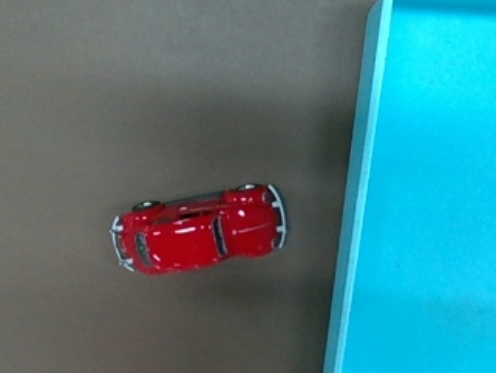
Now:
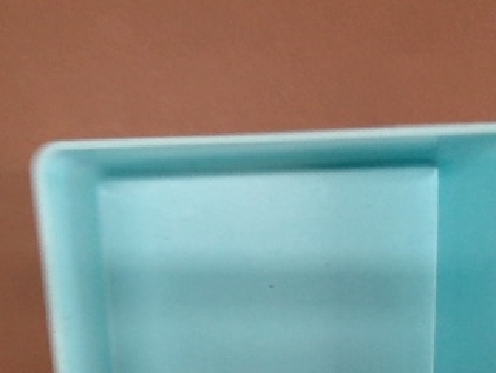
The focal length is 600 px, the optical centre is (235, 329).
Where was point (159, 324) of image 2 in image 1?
[403, 173]
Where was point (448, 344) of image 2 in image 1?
out of view
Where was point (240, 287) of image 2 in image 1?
[494, 144]
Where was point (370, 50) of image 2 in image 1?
out of view
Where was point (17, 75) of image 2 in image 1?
out of view
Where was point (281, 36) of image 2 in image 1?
out of view
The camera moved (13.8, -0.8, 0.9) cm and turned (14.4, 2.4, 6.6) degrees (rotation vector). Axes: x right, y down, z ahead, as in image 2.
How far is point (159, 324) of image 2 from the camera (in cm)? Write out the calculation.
Match in image 1: (403, 173)
Lens distortion: small
With the camera's turn undone = (403, 173) rotated by (-14.4, -2.4, -6.6) degrees = (361, 312)
Disparity in x = 361 - 159 = 202 px
Pixels from centre = 361 - 235 = 126 px
Depth = (focal length * move right - pixels from centre * move ahead) / disparity = (600 * 13.8 - 126 * 0.9) / 202 = (8280 - 113.4) / 202 = 8166.6 / 202 = 40.4 cm
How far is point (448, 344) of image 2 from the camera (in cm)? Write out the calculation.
Match in image 1: out of view, so can't triangulate
Depth ~ 39.4 cm
